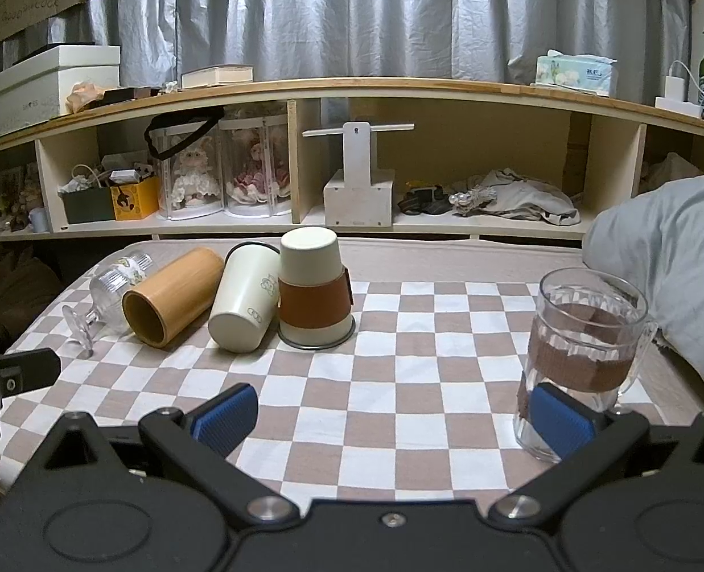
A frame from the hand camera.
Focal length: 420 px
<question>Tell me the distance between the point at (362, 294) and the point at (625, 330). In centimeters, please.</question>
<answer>33.5</answer>
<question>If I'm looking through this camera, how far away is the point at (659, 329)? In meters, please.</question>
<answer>0.499</answer>
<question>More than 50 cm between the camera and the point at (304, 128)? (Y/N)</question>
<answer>Y.</answer>
